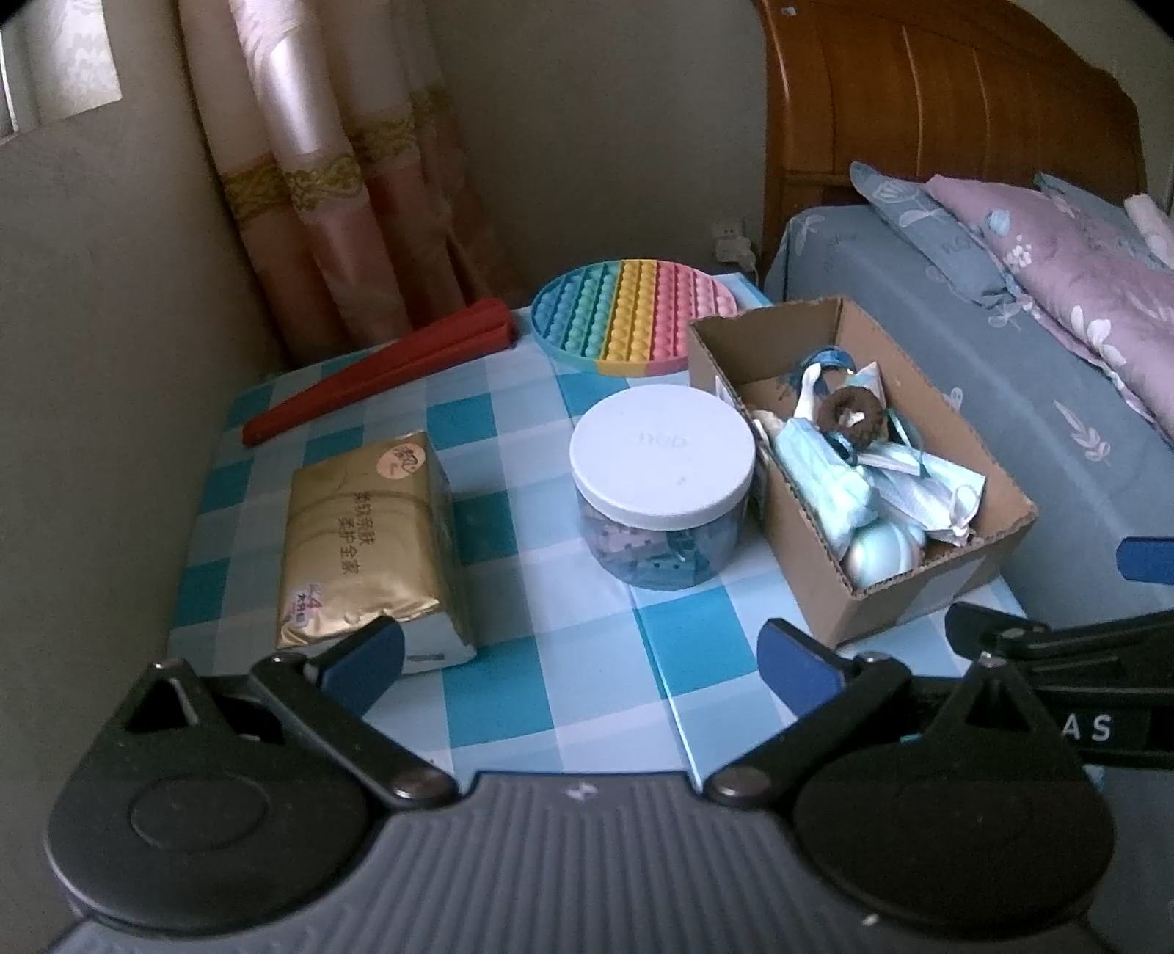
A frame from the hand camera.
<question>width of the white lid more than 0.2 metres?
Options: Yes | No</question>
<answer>No</answer>
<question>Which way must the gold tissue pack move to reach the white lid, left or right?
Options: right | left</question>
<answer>right</answer>
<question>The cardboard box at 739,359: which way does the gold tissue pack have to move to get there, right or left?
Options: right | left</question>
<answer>right</answer>
